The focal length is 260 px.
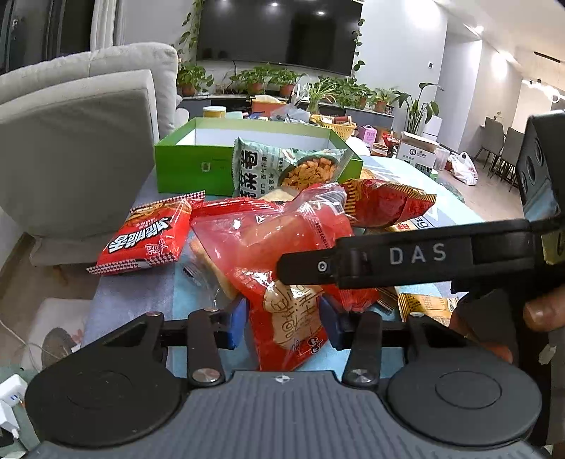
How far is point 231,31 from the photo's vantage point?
5.865 ft

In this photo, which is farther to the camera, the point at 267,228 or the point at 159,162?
the point at 159,162

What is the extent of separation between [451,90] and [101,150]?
4.13 meters

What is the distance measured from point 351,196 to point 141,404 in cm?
22.1

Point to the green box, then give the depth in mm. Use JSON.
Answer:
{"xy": [198, 166], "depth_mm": 313}

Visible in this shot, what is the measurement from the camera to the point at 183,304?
0.617 ft

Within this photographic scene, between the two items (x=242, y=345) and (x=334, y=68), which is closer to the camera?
(x=242, y=345)

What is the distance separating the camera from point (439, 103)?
2.96m

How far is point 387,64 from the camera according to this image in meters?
2.31

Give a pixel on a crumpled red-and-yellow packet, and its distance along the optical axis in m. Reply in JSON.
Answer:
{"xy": [385, 201], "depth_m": 0.213}

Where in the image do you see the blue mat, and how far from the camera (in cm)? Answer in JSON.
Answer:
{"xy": [141, 300], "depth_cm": 18.3}

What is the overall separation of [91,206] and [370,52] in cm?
288.2

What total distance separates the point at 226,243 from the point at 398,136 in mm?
3067

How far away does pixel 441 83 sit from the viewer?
109.66 inches

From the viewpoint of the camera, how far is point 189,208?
0.794 ft

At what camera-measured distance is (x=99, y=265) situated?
0.603 ft

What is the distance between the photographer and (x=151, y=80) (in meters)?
0.38

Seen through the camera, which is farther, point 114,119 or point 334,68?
point 334,68

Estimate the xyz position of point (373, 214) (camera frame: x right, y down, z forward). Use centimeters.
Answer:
(8.1, -2.0, 22.4)

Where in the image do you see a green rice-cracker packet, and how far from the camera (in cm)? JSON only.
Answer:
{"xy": [283, 170], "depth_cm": 26.8}

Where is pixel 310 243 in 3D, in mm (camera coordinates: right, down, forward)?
(16, 4, 145)

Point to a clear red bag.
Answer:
[268, 254]

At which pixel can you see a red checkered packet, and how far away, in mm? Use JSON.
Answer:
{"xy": [145, 237], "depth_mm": 198}
